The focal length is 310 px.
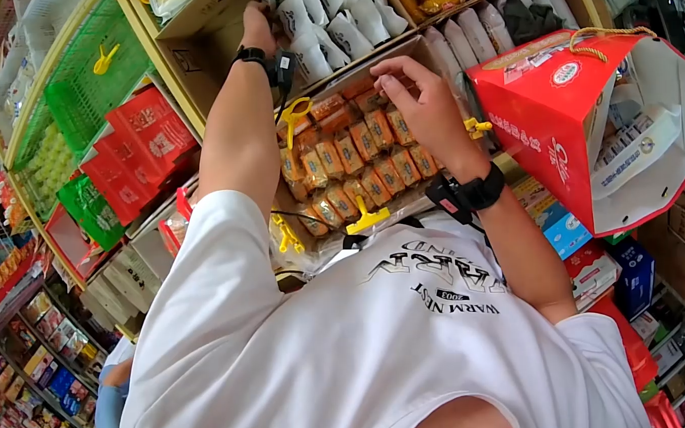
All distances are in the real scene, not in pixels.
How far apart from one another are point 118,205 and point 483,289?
708 millimetres

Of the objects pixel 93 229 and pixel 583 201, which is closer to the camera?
pixel 583 201

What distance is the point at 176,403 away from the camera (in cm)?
13.7

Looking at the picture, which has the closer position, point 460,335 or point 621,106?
point 460,335

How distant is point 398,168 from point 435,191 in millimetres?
244

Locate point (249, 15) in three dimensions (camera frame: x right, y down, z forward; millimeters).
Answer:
(-156, -329, 427)

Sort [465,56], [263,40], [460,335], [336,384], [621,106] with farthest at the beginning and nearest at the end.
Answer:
[465,56] > [263,40] > [621,106] > [460,335] > [336,384]

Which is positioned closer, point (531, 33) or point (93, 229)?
point (531, 33)

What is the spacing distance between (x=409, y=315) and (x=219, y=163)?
0.728 feet

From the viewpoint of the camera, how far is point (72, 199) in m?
0.546

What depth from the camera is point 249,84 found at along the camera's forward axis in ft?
1.152

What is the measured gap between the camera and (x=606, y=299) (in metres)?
1.078

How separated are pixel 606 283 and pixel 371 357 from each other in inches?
56.83

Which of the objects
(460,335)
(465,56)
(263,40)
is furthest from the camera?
(465,56)

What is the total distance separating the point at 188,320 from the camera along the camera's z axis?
7.46 inches

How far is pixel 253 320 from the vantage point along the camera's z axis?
0.215 m

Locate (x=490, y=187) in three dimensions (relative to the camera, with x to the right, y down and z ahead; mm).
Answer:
(163, -28, 314)

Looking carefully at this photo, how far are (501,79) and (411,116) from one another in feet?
0.658

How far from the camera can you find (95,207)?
0.598m

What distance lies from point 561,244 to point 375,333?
1.242 m

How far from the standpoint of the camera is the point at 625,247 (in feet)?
3.350

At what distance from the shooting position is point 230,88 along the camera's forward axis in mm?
340

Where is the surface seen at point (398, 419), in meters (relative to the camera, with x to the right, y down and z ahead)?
(0.034, 0.126, 0.159)
